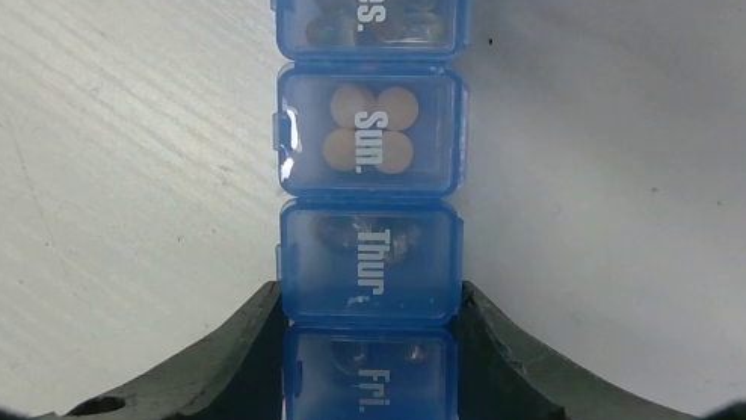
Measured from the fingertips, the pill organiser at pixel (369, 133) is 1.8 in away.
